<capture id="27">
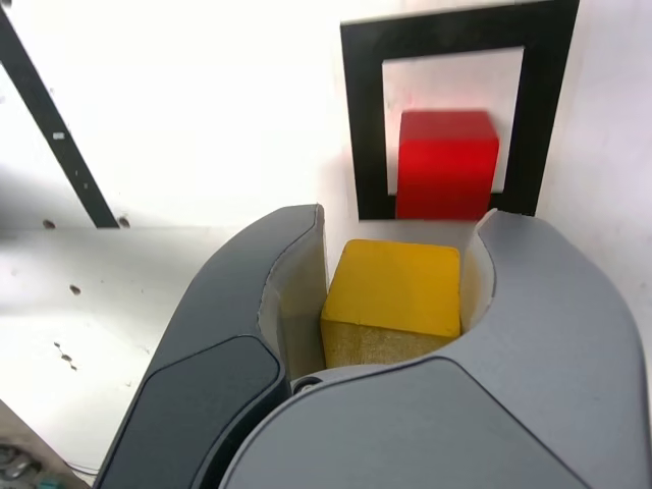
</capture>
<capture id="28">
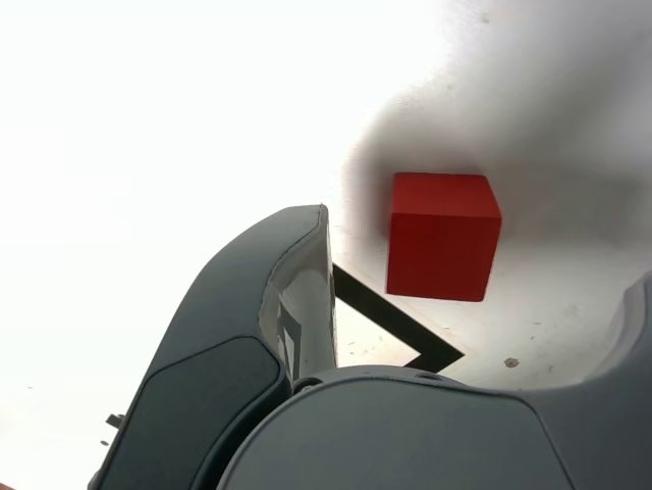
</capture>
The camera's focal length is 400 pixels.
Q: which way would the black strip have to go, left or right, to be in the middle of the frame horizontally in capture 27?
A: Right.
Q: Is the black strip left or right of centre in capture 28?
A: Right.
